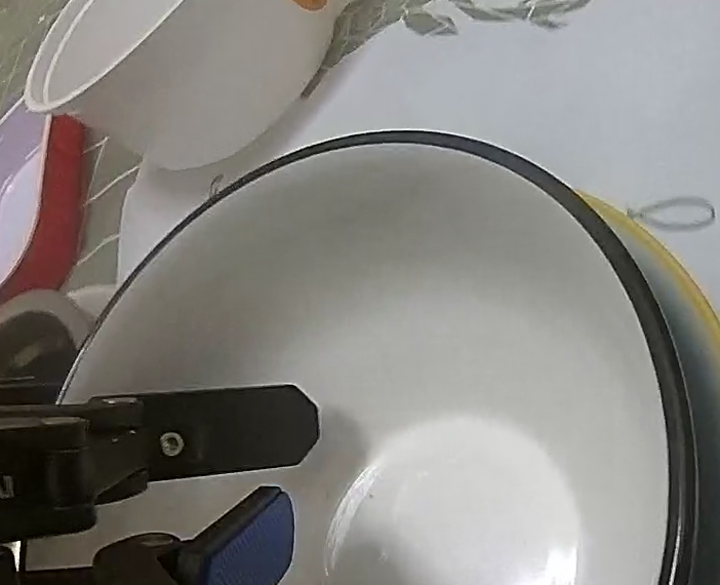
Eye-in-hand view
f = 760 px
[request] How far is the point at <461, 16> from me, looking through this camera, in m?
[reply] about 0.273 m
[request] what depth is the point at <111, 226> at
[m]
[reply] about 0.373 m
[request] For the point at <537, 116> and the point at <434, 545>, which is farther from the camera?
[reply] the point at <537, 116>
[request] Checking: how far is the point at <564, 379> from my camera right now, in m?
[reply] about 0.131 m
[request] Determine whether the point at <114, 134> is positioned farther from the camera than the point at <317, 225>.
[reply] yes
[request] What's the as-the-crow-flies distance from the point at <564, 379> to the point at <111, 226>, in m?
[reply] about 0.296 m
